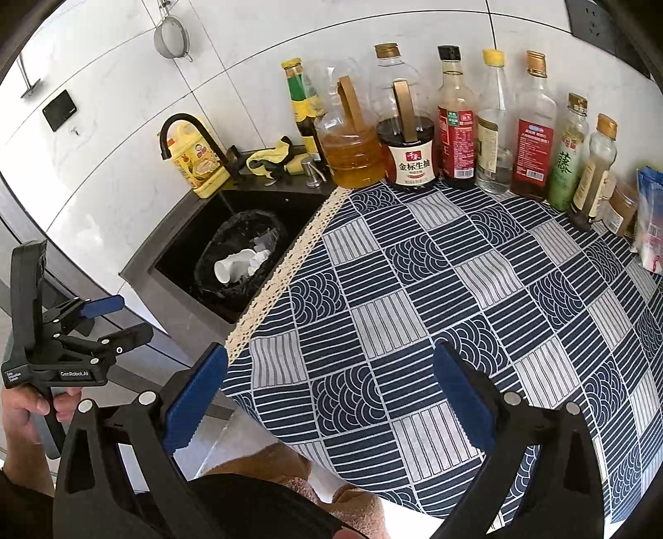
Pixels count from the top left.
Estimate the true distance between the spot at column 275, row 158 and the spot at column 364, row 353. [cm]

approx 50.8 cm

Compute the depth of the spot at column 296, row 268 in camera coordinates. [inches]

Maybe 15.3 in.

